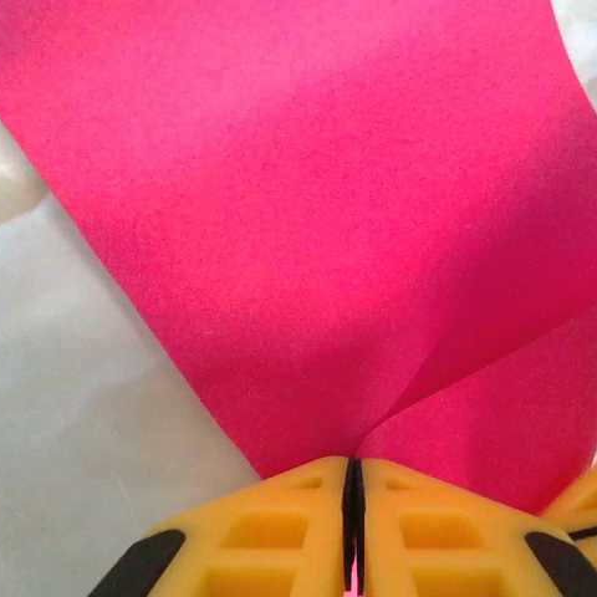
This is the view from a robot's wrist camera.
1. How far is it from the fingertips to the paper sheet near (67,444) (cm)?
5.0
